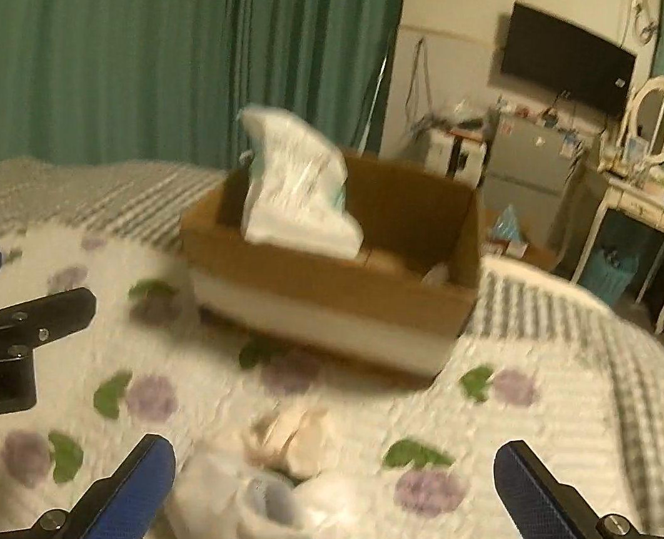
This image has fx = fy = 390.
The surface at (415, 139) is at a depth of 2.00 m.
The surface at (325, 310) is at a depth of 0.27 m.
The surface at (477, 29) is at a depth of 1.63 m.
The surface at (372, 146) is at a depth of 2.09 m.
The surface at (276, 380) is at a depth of 0.30 m.
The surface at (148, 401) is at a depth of 0.26 m.
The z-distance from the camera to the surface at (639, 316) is 1.73 m.
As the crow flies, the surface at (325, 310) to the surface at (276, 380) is 0.08 m.
